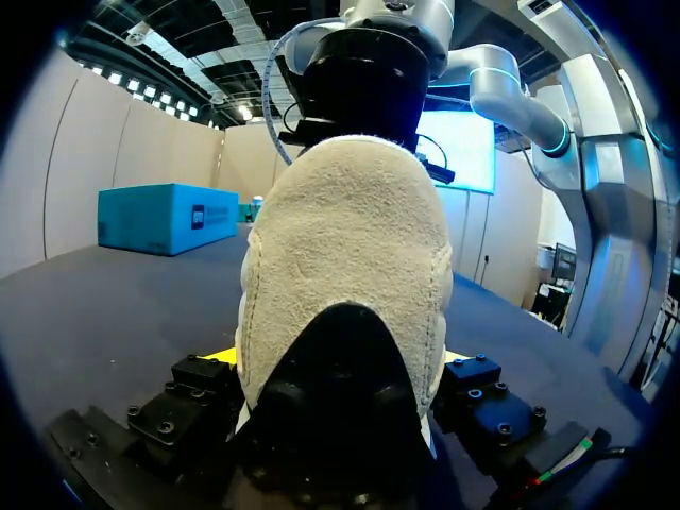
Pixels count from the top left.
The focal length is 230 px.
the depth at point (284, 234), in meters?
~0.069 m
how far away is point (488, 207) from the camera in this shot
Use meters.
~1.980 m
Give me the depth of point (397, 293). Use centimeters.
~6.5 cm
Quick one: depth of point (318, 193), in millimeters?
~69 mm
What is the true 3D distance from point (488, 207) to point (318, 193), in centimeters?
~256.0 cm
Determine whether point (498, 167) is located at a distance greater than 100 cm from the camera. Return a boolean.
True
